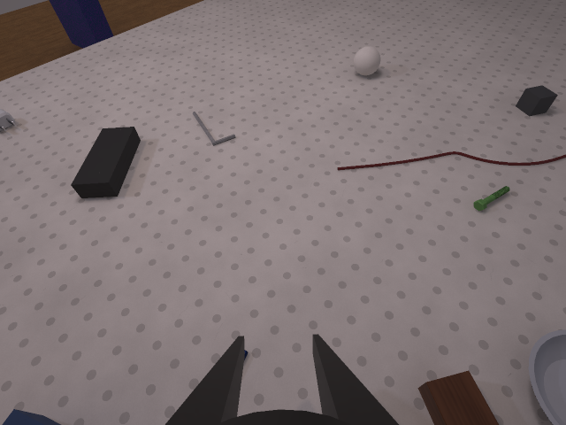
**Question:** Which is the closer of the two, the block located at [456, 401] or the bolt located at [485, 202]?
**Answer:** The block is closer to the camera.

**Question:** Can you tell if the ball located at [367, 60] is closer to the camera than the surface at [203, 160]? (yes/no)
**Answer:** No.

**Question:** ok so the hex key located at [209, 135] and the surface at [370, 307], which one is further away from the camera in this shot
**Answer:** The hex key located at [209, 135], it's more distant.

